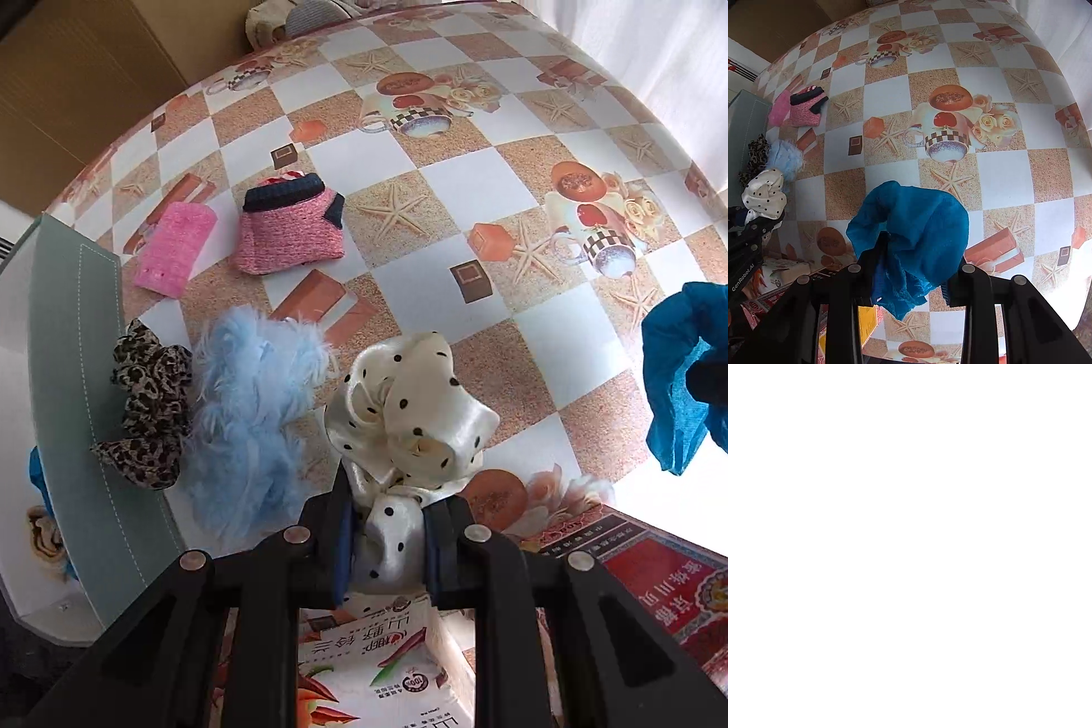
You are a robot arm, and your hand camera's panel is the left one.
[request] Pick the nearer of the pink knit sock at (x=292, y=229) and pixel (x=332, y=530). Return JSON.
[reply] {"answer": "pixel (x=332, y=530)"}
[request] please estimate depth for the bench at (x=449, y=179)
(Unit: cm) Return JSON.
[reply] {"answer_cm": 21.3}
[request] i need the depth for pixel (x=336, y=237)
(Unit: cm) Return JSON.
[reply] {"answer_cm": 19.6}
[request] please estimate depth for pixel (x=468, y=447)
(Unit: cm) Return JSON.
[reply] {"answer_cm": 8.1}
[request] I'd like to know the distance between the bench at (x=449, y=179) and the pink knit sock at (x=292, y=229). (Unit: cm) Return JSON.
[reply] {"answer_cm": 11.7}
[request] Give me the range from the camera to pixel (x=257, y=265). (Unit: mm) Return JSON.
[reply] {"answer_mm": 198}
